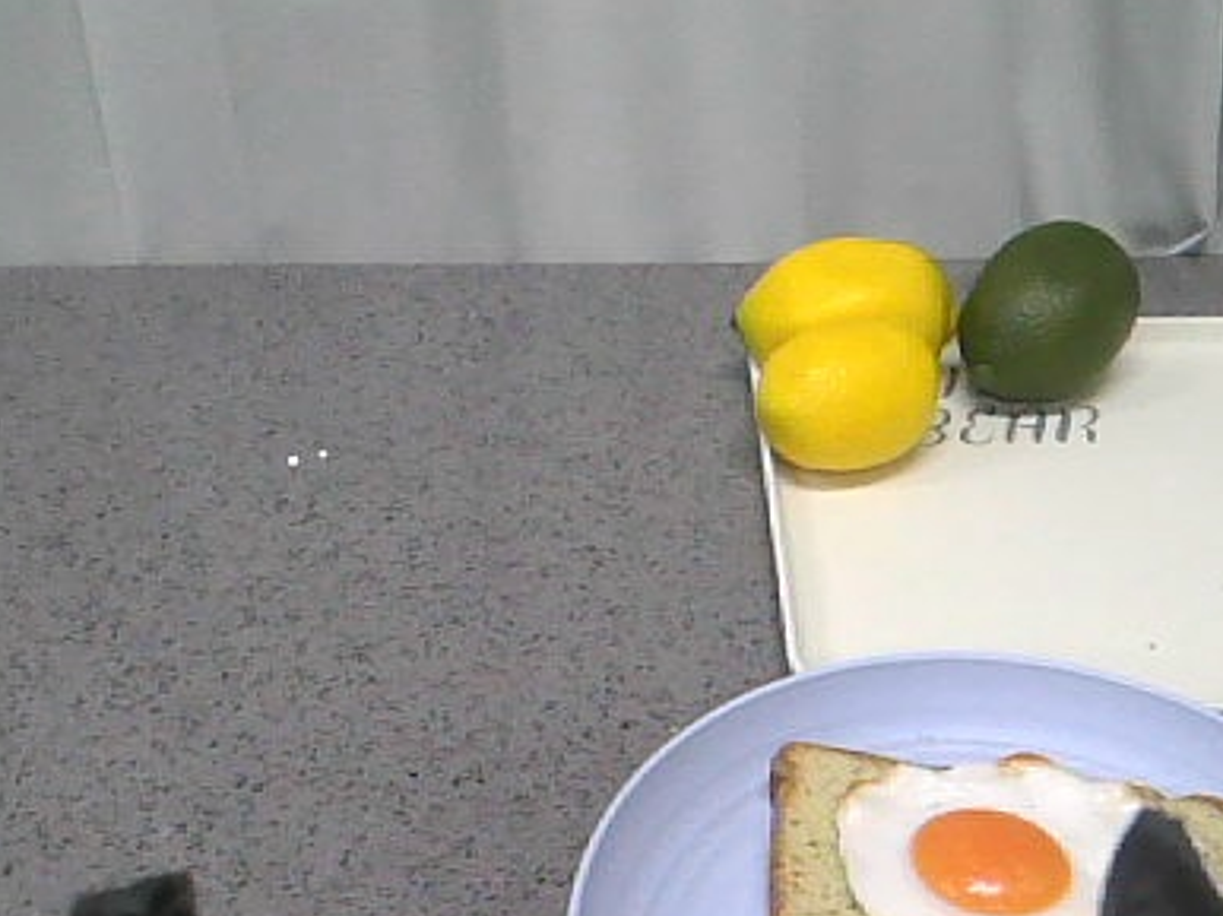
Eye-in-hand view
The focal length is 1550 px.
1. With an aperture of 4 cm, is the gripper wide enough for the green fruit at x=1050, y=312? (Y/N)
N
2. Left or right: in which direction does the green fruit at x=1050, y=312 need to move to be horizontally centred, with the camera kept still?
left
